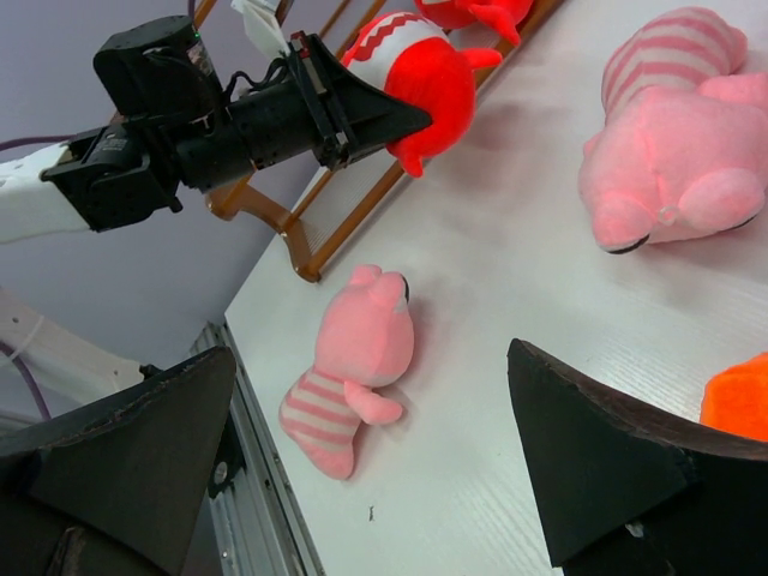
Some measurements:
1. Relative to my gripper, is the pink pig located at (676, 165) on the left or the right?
right
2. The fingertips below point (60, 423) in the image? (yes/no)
no
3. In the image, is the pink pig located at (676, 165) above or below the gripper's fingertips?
above
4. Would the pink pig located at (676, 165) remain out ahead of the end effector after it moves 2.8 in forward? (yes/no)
yes
